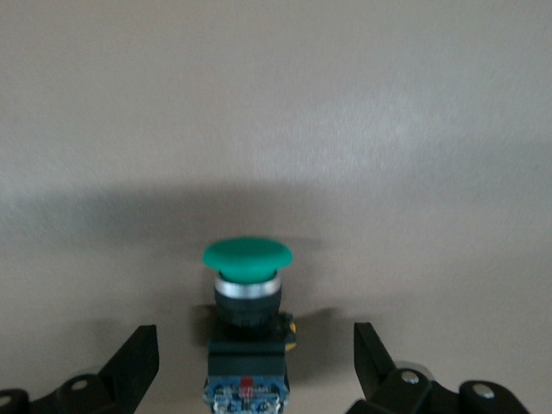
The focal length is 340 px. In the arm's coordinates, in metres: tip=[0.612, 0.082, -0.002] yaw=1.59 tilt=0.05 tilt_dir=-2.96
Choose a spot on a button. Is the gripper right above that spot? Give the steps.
Button: at (247, 323)
Spot straight below the gripper: (256, 329)
Gap right in the image ≈ -0.002 m
Gap up in the image ≈ 0.013 m
Image right, in the arm's axes = (cos(yaw), sin(yaw)) = (cos(1.59), sin(1.59)) = (-0.019, 1.000)
Image up, in the arm's axes = (-sin(yaw), cos(yaw)) = (-1.000, -0.019)
Move = gap right × image right + gap up × image up = -0.002 × (-0.019, 1.000) + 0.013 × (-1.000, -0.019) = (-0.013, -0.002) m
Target = tip + move = (0.612, 0.082) + (-0.013, -0.002) = (0.599, 0.080) m
Distance to move = √((-0.013)² + (-0.002)²) = 0.013 m
Lined up (within 0.02 m)? 0.013 < 0.02, so yes
